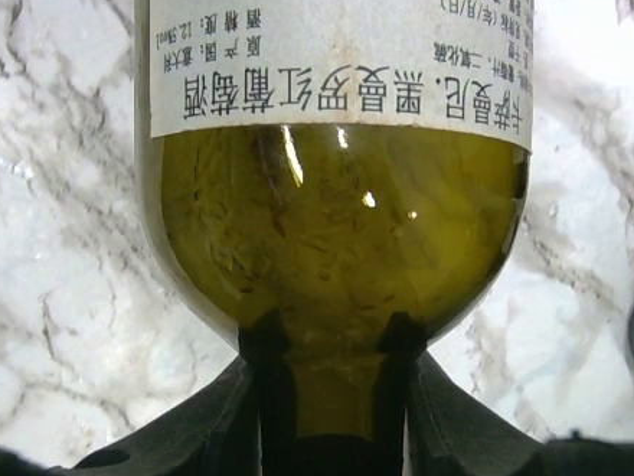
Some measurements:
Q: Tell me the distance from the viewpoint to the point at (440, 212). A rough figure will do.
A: Around 9 cm.
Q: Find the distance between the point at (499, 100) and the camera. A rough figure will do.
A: Around 9 cm.
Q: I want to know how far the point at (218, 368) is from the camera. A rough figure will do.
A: Around 25 cm.
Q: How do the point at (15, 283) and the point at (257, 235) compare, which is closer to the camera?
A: The point at (257, 235).
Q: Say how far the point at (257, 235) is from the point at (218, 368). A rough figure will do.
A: Around 17 cm.
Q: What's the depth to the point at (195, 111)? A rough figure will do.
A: Around 8 cm.
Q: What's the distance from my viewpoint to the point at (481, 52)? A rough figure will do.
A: Around 8 cm.
